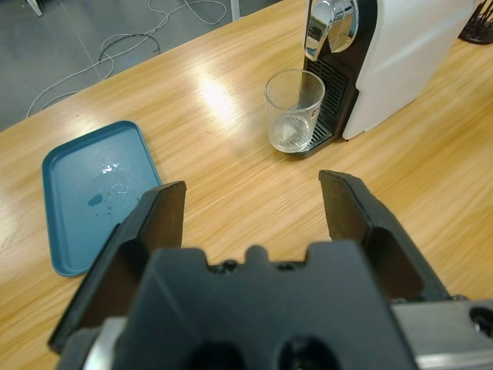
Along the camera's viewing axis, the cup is 31.8 centimeters out.
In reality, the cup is 6.3 centimeters wide.
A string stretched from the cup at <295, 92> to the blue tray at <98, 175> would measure 33.3 centimeters.
